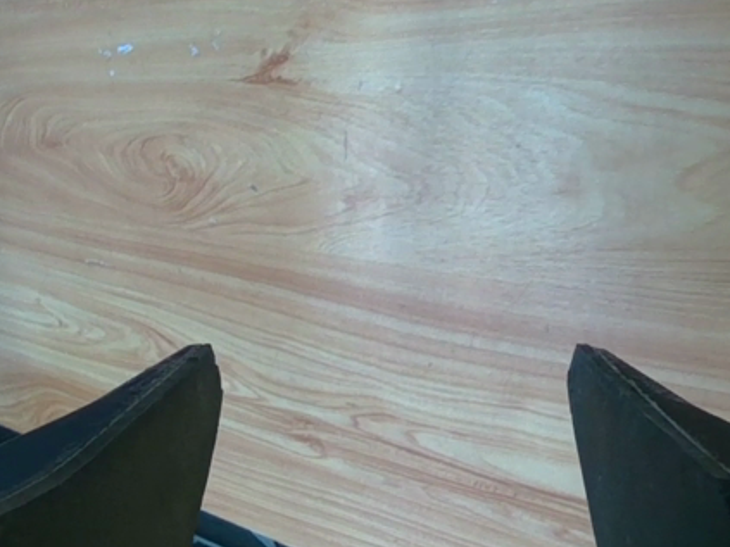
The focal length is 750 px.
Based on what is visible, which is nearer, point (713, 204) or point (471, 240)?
point (713, 204)

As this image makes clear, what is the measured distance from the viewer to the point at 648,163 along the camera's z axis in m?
0.194

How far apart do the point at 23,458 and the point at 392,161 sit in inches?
6.61

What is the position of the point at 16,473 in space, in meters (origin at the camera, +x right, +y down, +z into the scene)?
(-0.039, 0.022, 0.084)

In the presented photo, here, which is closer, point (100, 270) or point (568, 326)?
point (568, 326)

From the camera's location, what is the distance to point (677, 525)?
8.8 cm

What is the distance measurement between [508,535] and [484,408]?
49mm

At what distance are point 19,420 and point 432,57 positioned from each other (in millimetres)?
339

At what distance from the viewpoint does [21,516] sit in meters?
0.074

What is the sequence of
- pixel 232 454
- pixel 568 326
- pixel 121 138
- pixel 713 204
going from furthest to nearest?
pixel 232 454 > pixel 121 138 > pixel 568 326 > pixel 713 204

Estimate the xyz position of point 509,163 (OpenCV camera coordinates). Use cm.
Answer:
(4.3, -3.2, 21.7)

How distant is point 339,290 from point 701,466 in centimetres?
19.3

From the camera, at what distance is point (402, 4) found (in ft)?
0.726

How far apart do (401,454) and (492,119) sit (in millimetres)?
129

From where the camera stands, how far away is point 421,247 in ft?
0.797

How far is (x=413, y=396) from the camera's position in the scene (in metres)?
0.263

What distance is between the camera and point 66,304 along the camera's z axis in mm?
371

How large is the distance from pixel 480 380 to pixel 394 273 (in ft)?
0.151

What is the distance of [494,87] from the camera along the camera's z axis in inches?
8.35

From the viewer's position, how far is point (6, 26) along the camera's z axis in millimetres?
332

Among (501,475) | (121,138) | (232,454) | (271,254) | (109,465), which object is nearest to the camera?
(109,465)

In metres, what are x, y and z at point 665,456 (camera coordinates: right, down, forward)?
(0.038, 0.023, 0.092)
